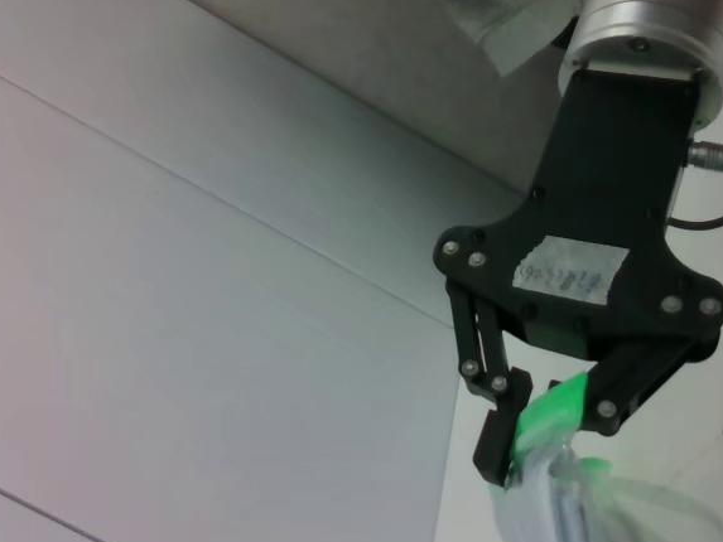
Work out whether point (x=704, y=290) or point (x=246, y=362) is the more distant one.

point (x=246, y=362)

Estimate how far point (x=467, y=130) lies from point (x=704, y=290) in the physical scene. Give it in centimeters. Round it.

88

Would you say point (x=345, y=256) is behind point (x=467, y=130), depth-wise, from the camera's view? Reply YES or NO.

NO

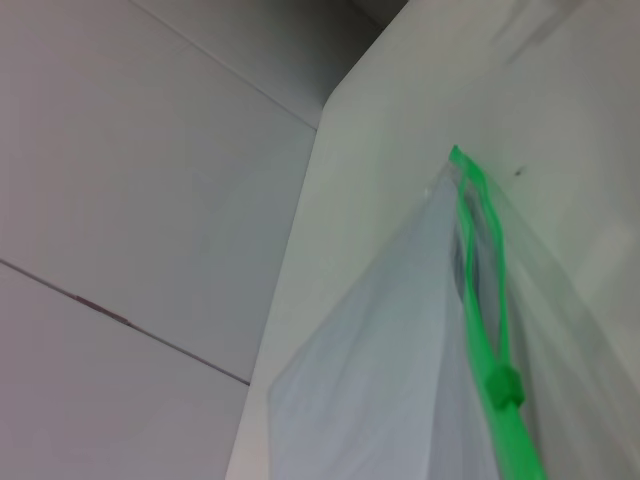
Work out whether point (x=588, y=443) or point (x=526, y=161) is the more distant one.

point (x=526, y=161)

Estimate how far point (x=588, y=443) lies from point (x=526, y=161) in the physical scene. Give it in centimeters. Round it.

17

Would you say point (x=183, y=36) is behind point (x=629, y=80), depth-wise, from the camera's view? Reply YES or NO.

YES

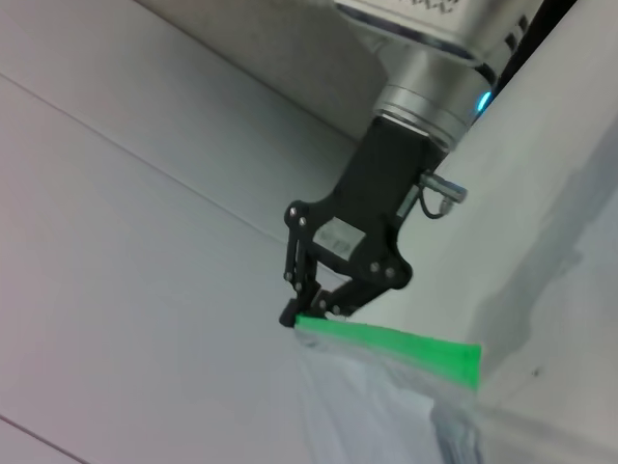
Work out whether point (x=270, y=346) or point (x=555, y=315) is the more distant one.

point (x=270, y=346)

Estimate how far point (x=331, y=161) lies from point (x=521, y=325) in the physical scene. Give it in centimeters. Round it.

67

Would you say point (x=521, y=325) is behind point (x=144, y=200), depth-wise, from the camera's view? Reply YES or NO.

NO

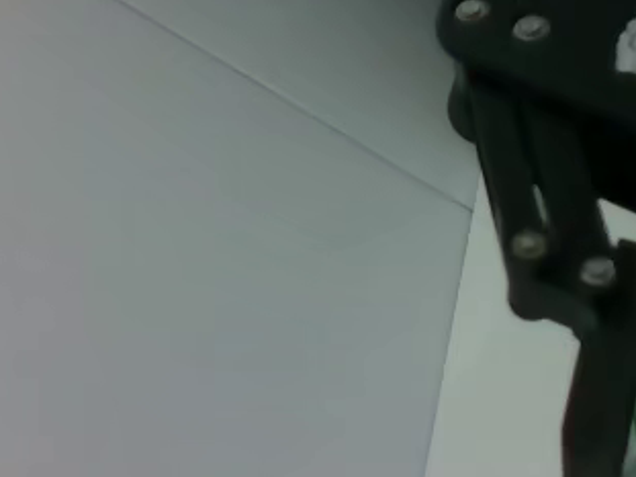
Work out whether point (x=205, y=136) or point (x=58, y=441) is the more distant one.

point (x=205, y=136)

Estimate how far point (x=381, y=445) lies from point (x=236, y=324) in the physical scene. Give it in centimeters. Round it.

10

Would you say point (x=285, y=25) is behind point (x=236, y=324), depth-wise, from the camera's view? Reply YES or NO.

YES

